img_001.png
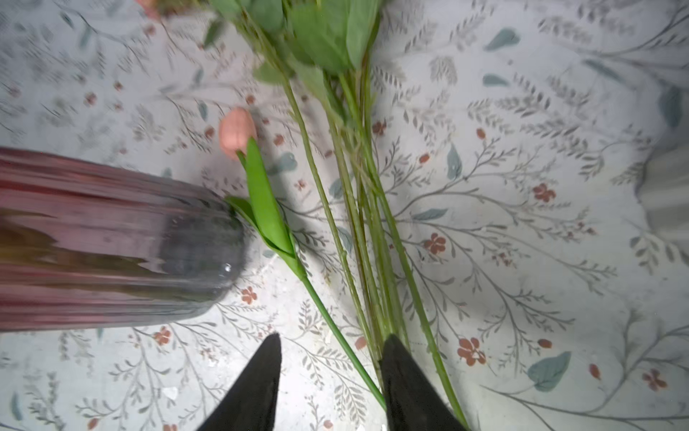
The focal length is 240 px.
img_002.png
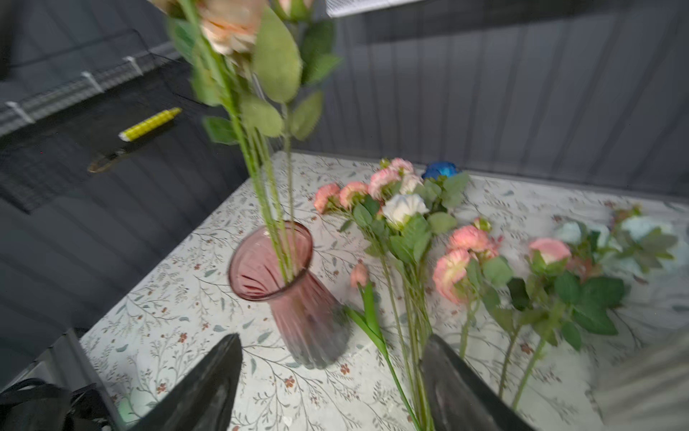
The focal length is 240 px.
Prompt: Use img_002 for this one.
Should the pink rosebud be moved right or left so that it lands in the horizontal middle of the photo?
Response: Left

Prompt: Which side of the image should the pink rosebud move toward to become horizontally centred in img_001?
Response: Right

